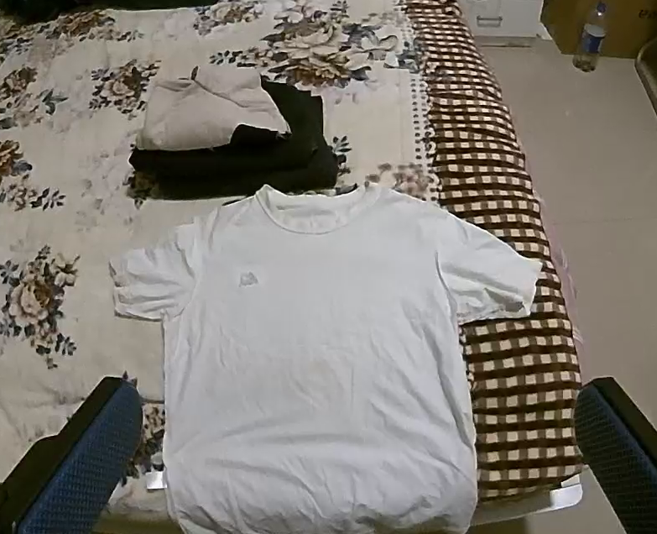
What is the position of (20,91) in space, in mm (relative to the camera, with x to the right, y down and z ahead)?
(-852, -460, 1166)

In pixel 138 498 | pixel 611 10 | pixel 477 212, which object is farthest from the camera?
pixel 611 10

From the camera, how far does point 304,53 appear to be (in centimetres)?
116.4

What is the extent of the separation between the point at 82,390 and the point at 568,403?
76.3 centimetres

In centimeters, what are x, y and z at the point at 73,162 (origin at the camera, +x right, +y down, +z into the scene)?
(-55.8, -21.8, 100.5)

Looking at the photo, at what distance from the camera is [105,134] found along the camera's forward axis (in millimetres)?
1048

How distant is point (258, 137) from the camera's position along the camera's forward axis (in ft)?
2.806

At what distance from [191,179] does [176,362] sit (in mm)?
334

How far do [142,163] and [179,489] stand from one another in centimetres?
56.9

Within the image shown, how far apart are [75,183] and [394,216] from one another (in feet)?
2.160

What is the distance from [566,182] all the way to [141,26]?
144.9 centimetres

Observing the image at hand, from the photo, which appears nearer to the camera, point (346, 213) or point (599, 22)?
point (346, 213)

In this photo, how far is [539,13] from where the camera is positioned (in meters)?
1.819

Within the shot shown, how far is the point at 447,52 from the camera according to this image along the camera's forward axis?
44.46 inches

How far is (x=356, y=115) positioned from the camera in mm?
1012

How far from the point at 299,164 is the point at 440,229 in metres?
0.269

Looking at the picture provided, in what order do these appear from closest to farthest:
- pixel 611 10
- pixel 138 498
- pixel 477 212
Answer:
pixel 138 498 < pixel 477 212 < pixel 611 10

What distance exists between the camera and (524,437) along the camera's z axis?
70.1 centimetres

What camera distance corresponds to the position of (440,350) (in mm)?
744

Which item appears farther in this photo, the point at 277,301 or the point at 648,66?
the point at 648,66

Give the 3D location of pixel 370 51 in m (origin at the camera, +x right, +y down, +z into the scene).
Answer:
(0.096, -0.509, 1.141)

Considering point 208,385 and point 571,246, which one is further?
point 571,246

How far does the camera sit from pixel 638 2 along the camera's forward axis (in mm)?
1616
